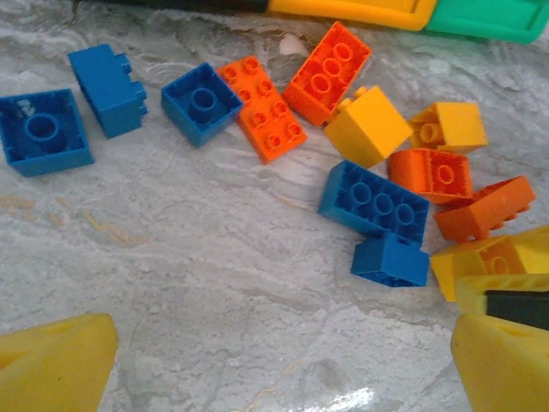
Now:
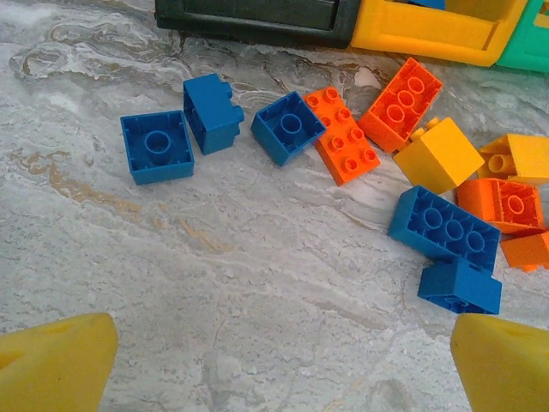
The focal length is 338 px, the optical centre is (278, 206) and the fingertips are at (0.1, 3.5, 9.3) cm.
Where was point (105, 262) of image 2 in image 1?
out of view
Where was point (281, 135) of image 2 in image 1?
[193, 112]
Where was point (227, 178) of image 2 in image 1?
[137, 163]
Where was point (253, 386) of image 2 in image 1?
[177, 384]
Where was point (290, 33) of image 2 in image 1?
out of view
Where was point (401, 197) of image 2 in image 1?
[331, 173]
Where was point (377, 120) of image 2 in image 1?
[301, 92]
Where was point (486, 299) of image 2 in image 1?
[414, 272]
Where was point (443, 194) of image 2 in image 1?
[373, 167]
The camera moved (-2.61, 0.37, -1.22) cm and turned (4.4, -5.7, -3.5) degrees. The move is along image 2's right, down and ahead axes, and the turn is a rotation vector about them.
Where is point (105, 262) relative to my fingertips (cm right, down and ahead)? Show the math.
In image 1: out of view, so can't triangulate
Estimated depth ≈ 17.2 cm
Right of the camera = (x - centre x) * depth / focal length = (105 - 278) * 17.2 / 338 = -8.8 cm
Down from the camera = (y - centre y) * depth / focal length = (262 - 206) * 17.2 / 338 = 2.8 cm
Offset = (right, down, depth) - fingertips = (-8.8, 2.8, 17.2) - (0.1, 3.5, 9.3) = (-8.9, -0.7, 7.9) cm
If I closed now, would that point be between the fingertips? no
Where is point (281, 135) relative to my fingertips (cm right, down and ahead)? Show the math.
In image 1: (193, 112)
Lens distortion: small
Corrected for the turn = (193, 112) rotated by (-4.4, 5.7, 3.5) degrees = (234, 137)
Shift in x = 234 - 281 = -47 px
Pixels from centre = 234 - 278 = -44 px
Depth = (focal length * move right - pixels from centre * move ahead) / shift = (338 * (-2.61) - (-44) * (-1.22)) / (-47) = (-882.18 - 53.68) / (-47) = -935.86 / (-47) = 19.9 cm
Right of the camera = (x - centre x) * depth / focal length = (281 - 278) * 19.9 / 338 = 0.2 cm
Down from the camera = (y - centre y) * depth / focal length = (135 - 206) * 19.9 / 338 = -4.2 cm
Offset = (right, down, depth) - fingertips = (0.2, -4.2, 19.9) - (0.1, 3.5, 9.3) = (0.1, -7.7, 10.6) cm
If I closed now, would that point be between the fingertips? no
